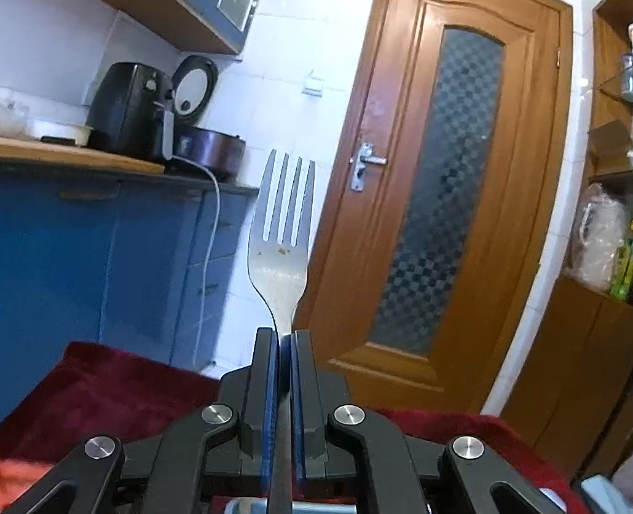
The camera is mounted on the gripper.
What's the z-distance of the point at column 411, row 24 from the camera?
124.7 cm.
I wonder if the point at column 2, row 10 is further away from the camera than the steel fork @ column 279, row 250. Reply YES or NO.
YES.
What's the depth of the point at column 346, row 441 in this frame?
7.3 cm.
